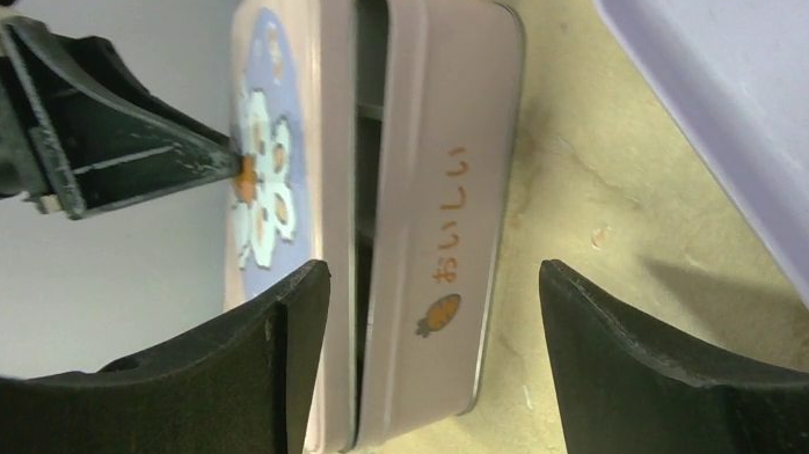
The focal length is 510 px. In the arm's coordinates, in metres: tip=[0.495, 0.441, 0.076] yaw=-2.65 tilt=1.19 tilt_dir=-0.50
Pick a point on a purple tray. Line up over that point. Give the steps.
Purple tray: pixel (766, 21)
Where the gripper would land: (555, 259)
Error right in the picture ~ 0.070 m
Error up in the picture ~ 0.063 m
Picture right, in the arm's axes = (cos(yaw), sin(yaw)) = (cos(-2.65), sin(-2.65)) = (-0.882, -0.472)
Picture up, in the arm's axes = (-sin(yaw), cos(yaw)) = (0.472, -0.882)
Move = error right * picture right + error up * picture up = 0.070 * (-0.882, -0.472) + 0.063 * (0.472, -0.882) = (-0.032, -0.089) m
Target = tip + move = (0.495, 0.441) + (-0.032, -0.089) = (0.463, 0.352) m
Distance to move = sqrt((-0.032)**2 + (-0.089)**2) = 0.095 m
Lined up before moving (within 0.02 m)? 0.095 >= 0.02, so no
